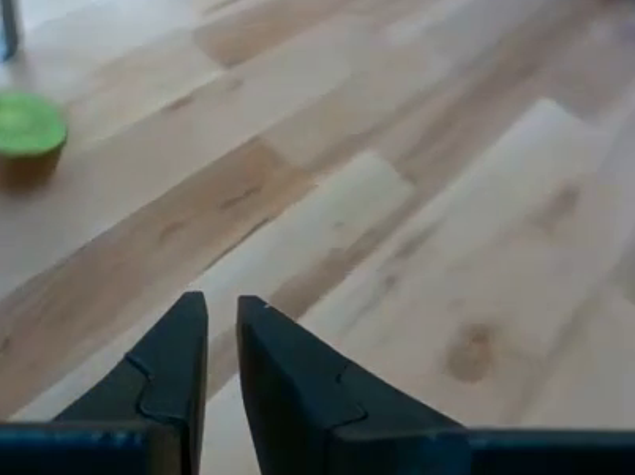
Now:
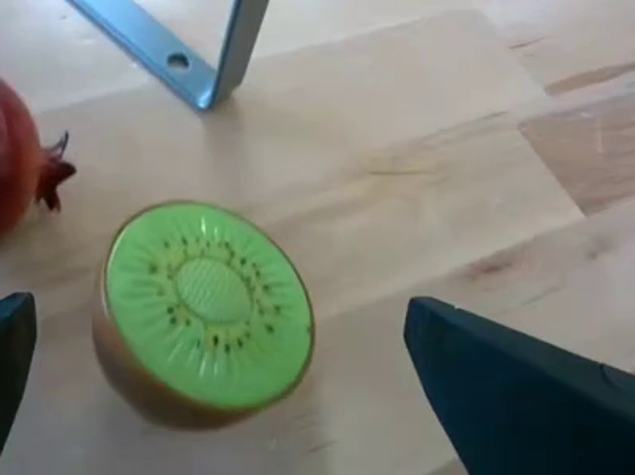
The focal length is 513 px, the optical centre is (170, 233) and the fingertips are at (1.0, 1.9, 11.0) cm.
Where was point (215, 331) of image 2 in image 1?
[20, 131]
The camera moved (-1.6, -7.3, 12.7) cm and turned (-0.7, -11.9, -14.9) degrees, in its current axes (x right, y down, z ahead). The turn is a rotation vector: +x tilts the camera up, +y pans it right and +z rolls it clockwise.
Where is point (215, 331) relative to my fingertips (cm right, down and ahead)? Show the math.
Match in image 1: (20, 131)
Lens distortion: small
With the camera's turn undone = (20, 131) rotated by (0.7, 11.9, 14.9) degrees = (160, 107)
Parallax in y = 107 - 331 = -224 px
Pixels from centre = 107 - 233 = -126 px
Depth = (focal length * move down - pixels from centre * move ahead) / parallax = (513 * (-7.3) - (-126) * 12.7) / (-224) = (-3744.9 - (-1600.2)) / (-224) = -2144.7 / (-224) = 9.6 cm
Right of the camera = (x - centre x) * depth / focal length = (215 - 170) * 9.6 / 513 = 0.8 cm
Down from the camera = (y - centre y) * depth / focal length = (331 - 233) * 9.6 / 513 = 1.8 cm
From the fingertips = (right, down, depth) - fingertips = (0.8, 1.8, 9.6) - (1.0, 1.9, 11.0) = (-0.2, -0.1, -1.4) cm
Would closing now pinch that exact spot? yes
